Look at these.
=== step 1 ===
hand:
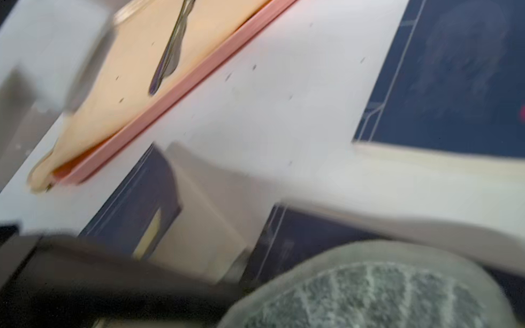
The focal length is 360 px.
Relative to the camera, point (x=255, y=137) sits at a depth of 192 mm.
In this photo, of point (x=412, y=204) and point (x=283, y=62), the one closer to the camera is point (x=412, y=204).
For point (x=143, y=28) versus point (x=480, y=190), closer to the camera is point (x=480, y=190).
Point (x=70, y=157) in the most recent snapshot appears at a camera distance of 311 mm.
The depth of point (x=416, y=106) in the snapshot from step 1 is 133 mm.
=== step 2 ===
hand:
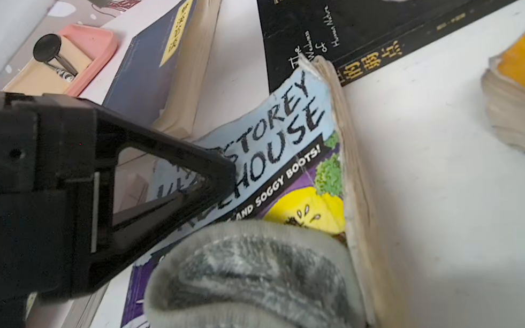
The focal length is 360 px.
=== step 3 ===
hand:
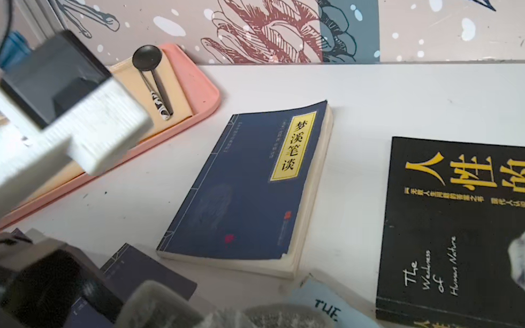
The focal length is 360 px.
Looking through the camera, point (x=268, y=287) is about 285 mm away.
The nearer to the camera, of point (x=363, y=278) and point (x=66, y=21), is point (x=363, y=278).
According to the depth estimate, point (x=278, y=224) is 313 mm from the camera.
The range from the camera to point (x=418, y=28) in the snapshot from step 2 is 156 mm.
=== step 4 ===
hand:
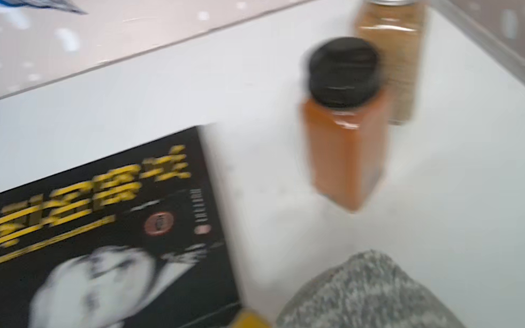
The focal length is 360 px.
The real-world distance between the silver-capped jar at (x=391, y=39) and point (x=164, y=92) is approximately 242 mm.
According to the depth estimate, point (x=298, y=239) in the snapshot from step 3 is 301 mm from the camera.
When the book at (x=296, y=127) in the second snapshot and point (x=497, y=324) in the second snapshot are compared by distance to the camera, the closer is point (x=497, y=324) in the second snapshot.
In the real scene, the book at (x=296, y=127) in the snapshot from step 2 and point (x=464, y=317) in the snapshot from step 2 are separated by 85 mm, point to point.
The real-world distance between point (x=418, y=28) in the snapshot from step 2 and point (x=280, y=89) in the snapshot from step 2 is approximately 69 mm.
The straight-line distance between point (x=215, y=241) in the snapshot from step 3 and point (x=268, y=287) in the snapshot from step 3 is 61 mm.
